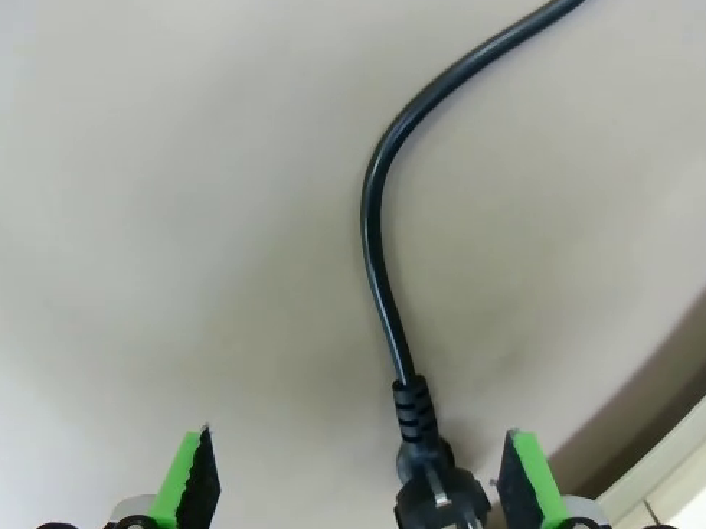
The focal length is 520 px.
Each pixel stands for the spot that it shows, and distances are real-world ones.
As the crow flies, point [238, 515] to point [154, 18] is twenty centimetres.
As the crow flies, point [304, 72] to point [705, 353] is twenty centimetres.
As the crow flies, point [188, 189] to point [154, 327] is five centimetres.
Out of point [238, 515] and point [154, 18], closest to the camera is point [154, 18].
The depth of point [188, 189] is sixteen centimetres.
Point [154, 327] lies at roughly eighteen centimetres from the camera.
